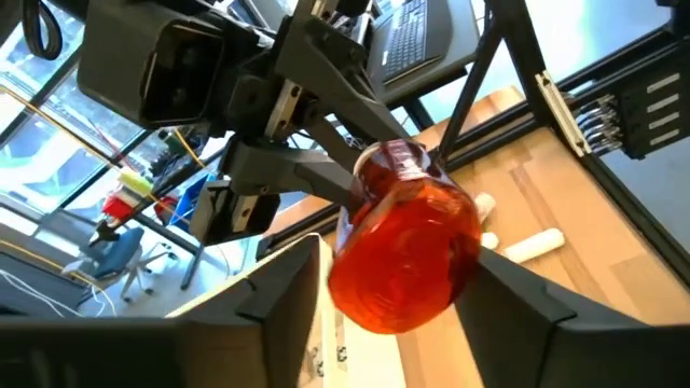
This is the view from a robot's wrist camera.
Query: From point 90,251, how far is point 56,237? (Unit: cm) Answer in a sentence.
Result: The estimated distance from point 56,237 to point 90,251 is 84 centimetres.
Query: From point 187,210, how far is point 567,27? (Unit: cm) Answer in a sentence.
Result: The estimated distance from point 567,27 to point 187,210 is 359 centimetres.
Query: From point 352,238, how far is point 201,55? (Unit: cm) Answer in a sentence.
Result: The estimated distance from point 201,55 to point 352,238 is 12 centimetres.
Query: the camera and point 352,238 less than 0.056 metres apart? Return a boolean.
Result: false
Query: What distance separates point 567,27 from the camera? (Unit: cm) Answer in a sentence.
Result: Point 567,27 is at a depth of 213 centimetres.
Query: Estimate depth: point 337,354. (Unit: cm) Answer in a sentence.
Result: Measured from the camera, point 337,354 is 38 centimetres away.
